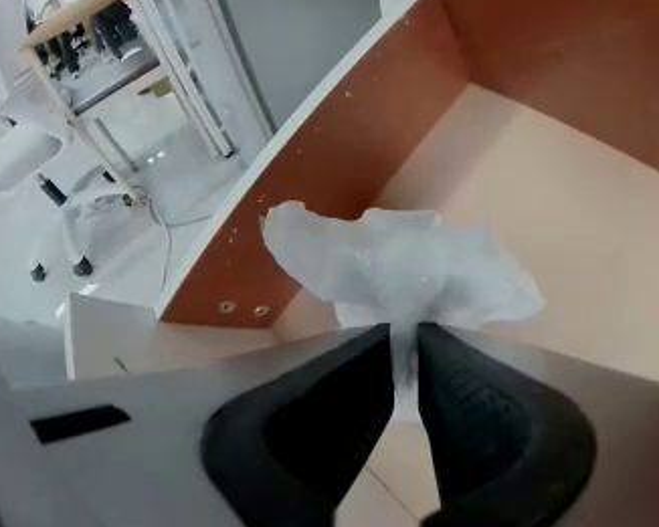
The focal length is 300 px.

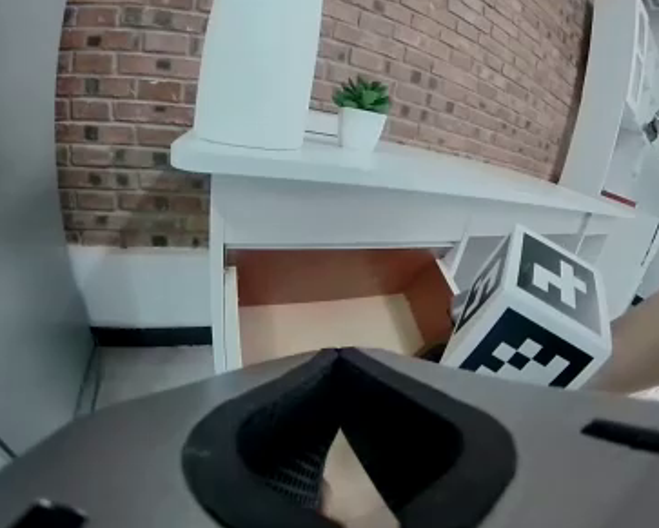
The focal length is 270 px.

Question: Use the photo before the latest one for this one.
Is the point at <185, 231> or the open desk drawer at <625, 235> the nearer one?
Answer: The open desk drawer at <625, 235>

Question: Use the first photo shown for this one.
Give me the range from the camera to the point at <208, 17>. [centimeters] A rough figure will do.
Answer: About 39 cm

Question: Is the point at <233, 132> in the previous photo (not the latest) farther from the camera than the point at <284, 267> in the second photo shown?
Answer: Yes

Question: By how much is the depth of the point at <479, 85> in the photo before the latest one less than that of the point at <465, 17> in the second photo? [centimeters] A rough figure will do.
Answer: 48 cm

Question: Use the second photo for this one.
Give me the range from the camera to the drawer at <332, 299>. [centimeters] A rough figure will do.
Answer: About 41 cm

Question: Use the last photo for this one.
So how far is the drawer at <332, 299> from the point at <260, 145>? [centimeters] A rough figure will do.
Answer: About 28 cm

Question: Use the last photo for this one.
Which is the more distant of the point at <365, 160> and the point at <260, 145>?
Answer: The point at <365, 160>

